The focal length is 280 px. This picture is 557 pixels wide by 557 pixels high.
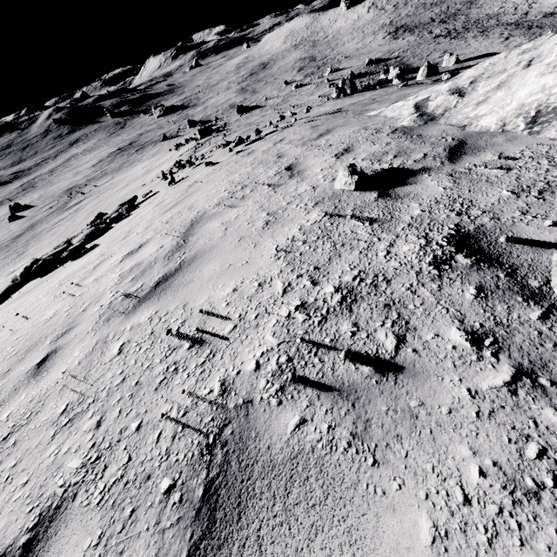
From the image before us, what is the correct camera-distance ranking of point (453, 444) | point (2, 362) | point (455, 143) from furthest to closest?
point (455, 143), point (2, 362), point (453, 444)

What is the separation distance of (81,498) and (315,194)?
3.66 m

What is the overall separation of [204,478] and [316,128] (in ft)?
28.8

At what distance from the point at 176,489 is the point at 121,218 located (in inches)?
457

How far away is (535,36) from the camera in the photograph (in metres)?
29.5

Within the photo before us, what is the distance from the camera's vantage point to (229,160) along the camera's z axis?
31.0ft

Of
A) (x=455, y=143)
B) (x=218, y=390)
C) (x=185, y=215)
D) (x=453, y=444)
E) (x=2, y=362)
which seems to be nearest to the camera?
(x=453, y=444)

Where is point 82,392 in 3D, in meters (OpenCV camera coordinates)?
(-1.59, 0.92, 2.26)

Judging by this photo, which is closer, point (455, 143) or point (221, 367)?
point (221, 367)

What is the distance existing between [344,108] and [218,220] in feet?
37.7

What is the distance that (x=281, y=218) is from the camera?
3.57 meters

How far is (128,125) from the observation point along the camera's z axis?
259ft

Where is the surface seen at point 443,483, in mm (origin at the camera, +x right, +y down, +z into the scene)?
(615, 765, 1039)

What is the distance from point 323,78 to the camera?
46.2m

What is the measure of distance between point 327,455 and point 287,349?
66cm

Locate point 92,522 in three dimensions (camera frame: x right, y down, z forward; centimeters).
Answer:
(-93, 122, 139)

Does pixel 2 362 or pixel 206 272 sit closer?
pixel 206 272

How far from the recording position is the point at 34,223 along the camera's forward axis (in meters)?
30.0

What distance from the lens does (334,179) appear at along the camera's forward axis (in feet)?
13.3

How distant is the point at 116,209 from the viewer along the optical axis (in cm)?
1193

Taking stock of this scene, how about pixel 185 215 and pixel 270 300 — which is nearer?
pixel 270 300

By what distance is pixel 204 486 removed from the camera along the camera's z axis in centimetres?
132

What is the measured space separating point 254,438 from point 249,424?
0.08 meters
